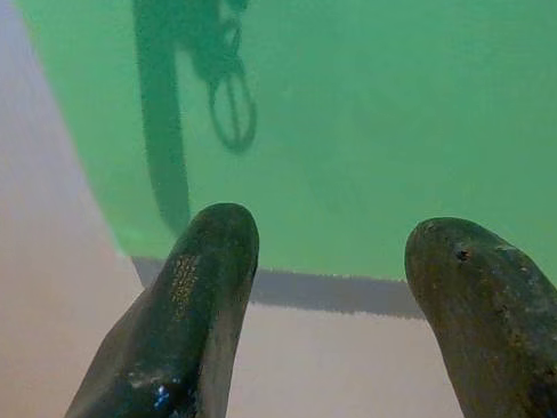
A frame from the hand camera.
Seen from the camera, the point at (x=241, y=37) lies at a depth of 8.3 in.
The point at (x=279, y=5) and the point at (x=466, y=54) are 3.3 in apart.
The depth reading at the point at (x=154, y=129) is 10.0 in.
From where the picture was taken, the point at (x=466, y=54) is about 7.6 in away.
